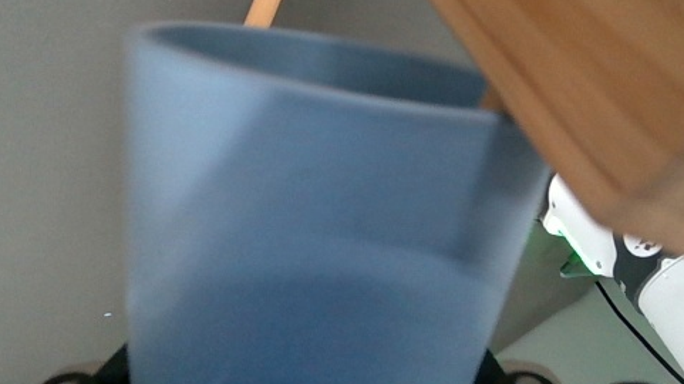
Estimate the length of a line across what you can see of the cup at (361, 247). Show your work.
True size ≈ 7.3 cm
Endpoints: (128, 247), (522, 247)
Apparent size = 522 − 128 = 394 px
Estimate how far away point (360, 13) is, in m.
0.419
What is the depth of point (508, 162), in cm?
8.8
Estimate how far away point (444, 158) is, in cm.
8.4
